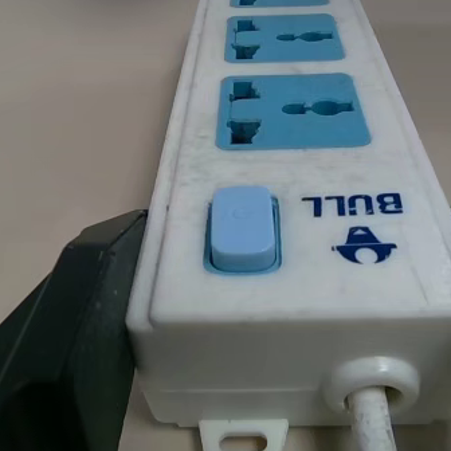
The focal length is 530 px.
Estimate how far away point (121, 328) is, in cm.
7.8
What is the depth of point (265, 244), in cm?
8.3
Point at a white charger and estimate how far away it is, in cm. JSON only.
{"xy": [309, 291], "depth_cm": 8.0}
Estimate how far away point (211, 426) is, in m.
0.10
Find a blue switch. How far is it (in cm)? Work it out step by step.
Position in the image: (243, 244)
Edges: (210, 230), (276, 227)
Apparent size = √((276 − 210)² + (230 − 227)²) = 66 px
Real size ≈ 1.1 cm
Distance = focal length × real size ÷ apparent size = 530 × 1.1 ÷ 66 = 8.8 cm
